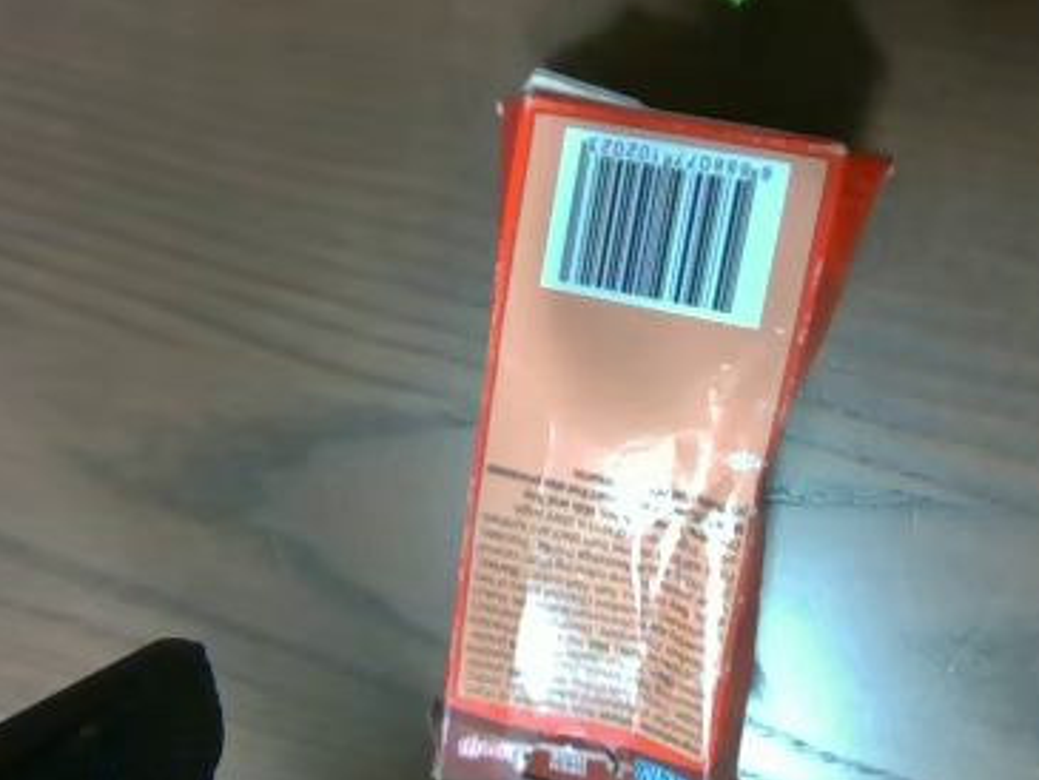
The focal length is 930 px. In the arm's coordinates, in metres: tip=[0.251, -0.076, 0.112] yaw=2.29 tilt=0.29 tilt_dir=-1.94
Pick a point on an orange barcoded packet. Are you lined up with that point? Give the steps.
Orange barcoded packet: at (678, 220)
Spot straight below the gripper: (684, 474)
Offset right in the image ≈ -0.002 m
Offset up in the image ≈ 0.044 m
Image right, in the arm's axes = (cos(yaw), sin(yaw)) = (cos(2.29), sin(2.29)) = (-0.659, 0.752)
Image up, in the arm's axes = (-sin(yaw), cos(yaw)) = (-0.752, -0.659)
Move = offset right * image right + offset up * image up = -0.002 * (-0.659, 0.752) + 0.044 * (-0.752, -0.659) = (-0.032, -0.030) m
New position = tip + move = (0.251, -0.076) + (-0.032, -0.030) = (0.219, -0.106) m
Length of the move = sqrt((-0.032)^2 + (-0.030)^2) = 0.044 m
Lined up (within 0.02 m)? 0.044 >= 0.02, so no
